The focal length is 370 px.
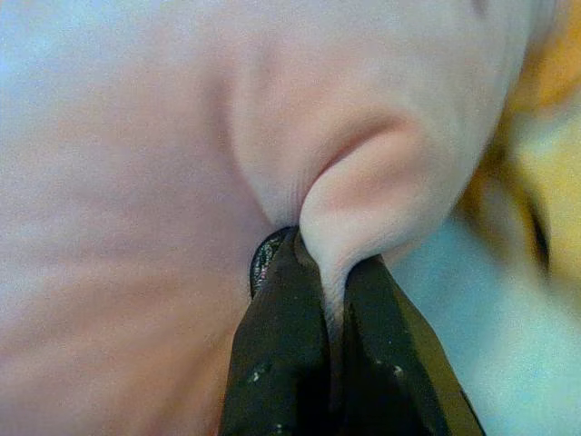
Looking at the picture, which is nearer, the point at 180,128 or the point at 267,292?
the point at 267,292

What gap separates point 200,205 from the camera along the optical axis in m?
0.09

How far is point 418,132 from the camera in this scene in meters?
0.08

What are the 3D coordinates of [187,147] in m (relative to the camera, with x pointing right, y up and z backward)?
(-0.025, 0.017, -0.091)

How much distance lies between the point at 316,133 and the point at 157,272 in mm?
52

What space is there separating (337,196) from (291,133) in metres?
0.02

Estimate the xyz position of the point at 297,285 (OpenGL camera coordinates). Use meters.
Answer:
(0.001, -0.013, -0.068)

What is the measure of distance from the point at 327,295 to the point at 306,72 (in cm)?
5.2

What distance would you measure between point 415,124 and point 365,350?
0.05m

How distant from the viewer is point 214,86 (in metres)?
0.09

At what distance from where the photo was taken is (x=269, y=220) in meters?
0.09

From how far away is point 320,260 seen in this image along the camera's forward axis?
0.239ft

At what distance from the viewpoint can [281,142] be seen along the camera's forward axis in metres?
0.09

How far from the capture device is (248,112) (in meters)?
0.09

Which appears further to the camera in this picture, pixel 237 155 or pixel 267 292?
pixel 237 155

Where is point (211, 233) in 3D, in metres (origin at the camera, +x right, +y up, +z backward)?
(-0.020, -0.005, -0.095)

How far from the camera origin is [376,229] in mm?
74

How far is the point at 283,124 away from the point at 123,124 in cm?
3.8

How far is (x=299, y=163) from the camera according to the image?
8.6cm

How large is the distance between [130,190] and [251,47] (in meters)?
0.04

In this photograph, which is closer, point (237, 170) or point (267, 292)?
point (267, 292)
